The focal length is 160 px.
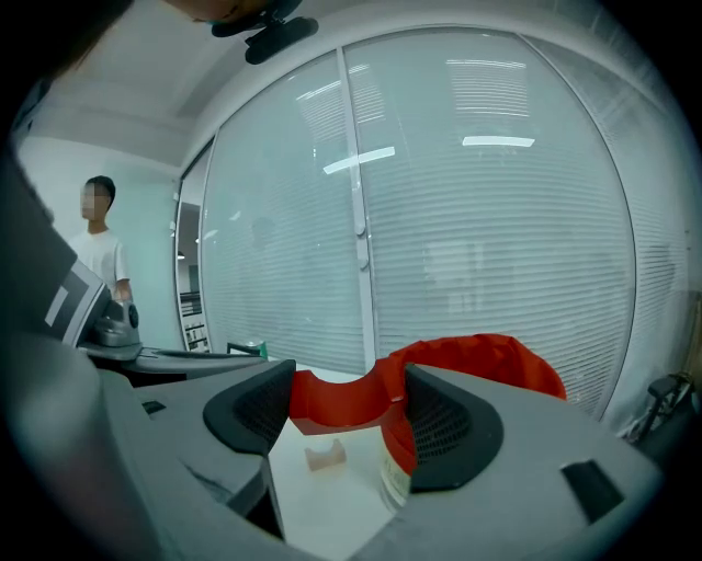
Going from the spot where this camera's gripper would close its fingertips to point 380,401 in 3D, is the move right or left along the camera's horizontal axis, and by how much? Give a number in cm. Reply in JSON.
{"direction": "right", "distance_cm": 2.3}

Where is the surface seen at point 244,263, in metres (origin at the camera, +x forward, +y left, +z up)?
(0.658, 0.473, 0.072)

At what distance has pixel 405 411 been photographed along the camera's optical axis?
0.08m

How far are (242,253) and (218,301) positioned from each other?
354 millimetres

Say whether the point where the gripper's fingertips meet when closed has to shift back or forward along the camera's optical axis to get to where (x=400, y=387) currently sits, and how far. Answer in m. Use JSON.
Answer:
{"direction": "back", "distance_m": 0.027}

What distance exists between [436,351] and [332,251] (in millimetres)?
396

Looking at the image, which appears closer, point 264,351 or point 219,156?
point 264,351

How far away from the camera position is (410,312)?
0.42 metres

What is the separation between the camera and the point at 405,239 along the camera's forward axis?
41.9 cm

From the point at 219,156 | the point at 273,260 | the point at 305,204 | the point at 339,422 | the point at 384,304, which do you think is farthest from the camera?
the point at 219,156

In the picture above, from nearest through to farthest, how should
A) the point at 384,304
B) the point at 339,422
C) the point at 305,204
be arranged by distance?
1. the point at 339,422
2. the point at 384,304
3. the point at 305,204

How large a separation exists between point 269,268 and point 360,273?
1.218ft

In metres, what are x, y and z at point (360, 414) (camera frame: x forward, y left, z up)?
(0.076, -0.005, -0.074)

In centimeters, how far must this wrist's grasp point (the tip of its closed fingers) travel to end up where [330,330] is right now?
42.9

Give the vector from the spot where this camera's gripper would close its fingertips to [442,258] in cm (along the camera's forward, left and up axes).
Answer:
(28.0, -23.9, 10.8)

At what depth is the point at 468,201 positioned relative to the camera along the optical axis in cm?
35.0

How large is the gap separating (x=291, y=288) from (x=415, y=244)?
427 millimetres

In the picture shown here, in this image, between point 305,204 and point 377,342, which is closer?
point 377,342

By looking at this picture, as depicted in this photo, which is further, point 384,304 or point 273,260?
point 273,260

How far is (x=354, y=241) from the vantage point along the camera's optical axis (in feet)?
1.55

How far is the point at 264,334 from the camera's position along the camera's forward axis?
0.63m

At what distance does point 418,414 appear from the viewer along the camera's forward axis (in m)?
0.07

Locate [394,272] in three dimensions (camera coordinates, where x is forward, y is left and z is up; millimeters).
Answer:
(435, -117, 20)

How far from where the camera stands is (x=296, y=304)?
22.07 inches

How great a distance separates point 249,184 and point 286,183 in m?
0.25

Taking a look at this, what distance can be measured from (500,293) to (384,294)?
30.8cm

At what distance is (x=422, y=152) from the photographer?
38.0 centimetres
